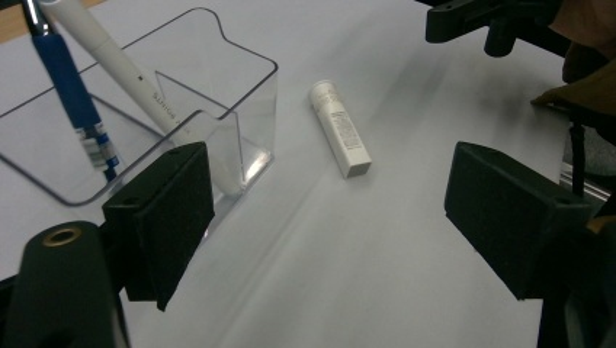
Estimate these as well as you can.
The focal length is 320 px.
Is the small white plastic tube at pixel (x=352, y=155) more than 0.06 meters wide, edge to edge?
No.
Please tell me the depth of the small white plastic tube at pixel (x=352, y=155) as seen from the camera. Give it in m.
About 0.24 meters from the camera.
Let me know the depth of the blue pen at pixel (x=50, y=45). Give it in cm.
Depth: 13 centimeters.
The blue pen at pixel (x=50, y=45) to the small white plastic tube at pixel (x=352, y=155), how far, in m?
I get 0.18 meters.
